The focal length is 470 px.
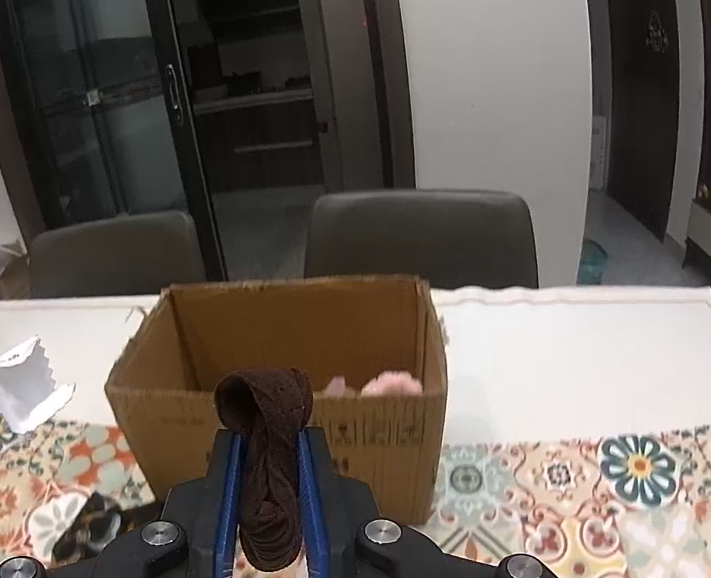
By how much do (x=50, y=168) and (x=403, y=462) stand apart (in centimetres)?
188.8

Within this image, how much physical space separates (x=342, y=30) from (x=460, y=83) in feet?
1.480

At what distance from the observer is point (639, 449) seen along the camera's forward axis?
0.392 metres

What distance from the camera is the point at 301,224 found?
2.965 m

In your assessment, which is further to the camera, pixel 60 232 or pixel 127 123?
pixel 127 123

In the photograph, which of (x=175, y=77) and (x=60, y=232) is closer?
(x=60, y=232)

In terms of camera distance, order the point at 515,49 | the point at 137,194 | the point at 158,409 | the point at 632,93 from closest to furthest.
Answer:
the point at 158,409, the point at 515,49, the point at 137,194, the point at 632,93

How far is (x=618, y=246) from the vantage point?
249.1 centimetres

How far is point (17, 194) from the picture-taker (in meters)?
1.518

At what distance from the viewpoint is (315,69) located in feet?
4.967

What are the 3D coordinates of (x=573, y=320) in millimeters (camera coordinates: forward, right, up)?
(596, 303, -37)

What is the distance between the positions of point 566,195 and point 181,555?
158.2 cm

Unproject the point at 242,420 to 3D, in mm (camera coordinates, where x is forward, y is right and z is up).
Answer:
(120, -30, -36)

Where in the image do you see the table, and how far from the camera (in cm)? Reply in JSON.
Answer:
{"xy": [564, 344], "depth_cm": 55.2}

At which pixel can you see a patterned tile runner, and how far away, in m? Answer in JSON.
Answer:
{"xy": [640, 481], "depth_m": 0.358}

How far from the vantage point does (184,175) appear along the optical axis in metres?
1.553

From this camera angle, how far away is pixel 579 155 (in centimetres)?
135.4

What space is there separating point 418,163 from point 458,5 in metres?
0.515

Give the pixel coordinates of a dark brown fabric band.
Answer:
[264,405]

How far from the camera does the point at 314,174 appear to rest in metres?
3.398
